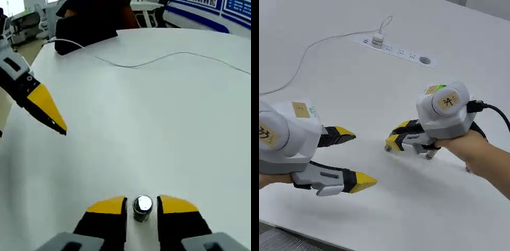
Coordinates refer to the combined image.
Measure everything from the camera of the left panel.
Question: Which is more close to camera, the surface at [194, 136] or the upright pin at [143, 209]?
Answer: the upright pin at [143, 209]

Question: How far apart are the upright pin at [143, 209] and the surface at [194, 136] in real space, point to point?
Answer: 14.8 centimeters

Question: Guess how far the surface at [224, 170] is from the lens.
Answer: 17.4 centimeters

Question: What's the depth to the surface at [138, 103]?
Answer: 26.6 centimeters

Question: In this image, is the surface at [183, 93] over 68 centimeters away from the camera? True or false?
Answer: false

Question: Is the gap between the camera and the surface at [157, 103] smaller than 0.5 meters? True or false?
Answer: true

